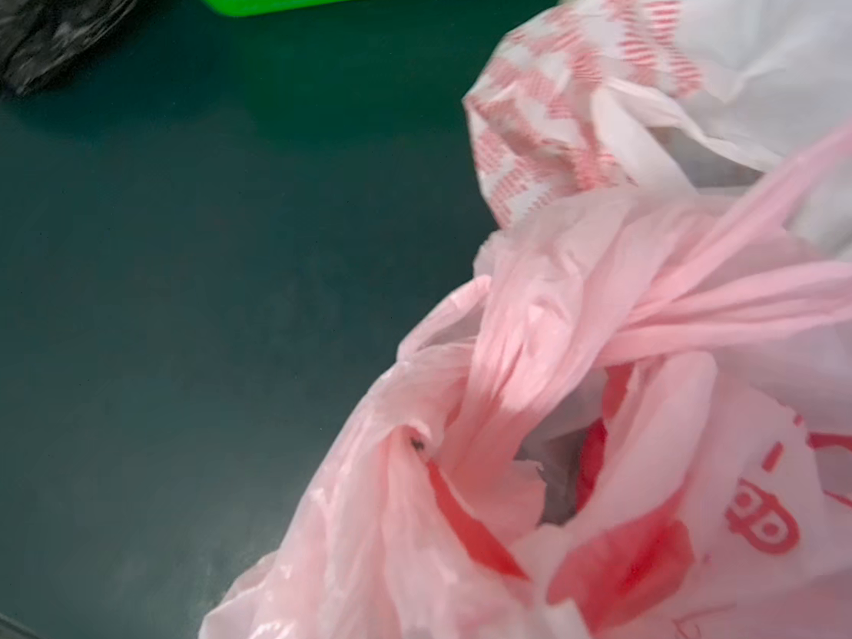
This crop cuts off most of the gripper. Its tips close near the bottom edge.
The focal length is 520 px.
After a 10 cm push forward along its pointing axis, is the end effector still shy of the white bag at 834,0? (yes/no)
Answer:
yes
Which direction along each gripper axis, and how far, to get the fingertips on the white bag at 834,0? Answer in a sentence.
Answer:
It's 18.3 cm right, 11.3 cm up and 21.3 cm forward in the gripper's frame.
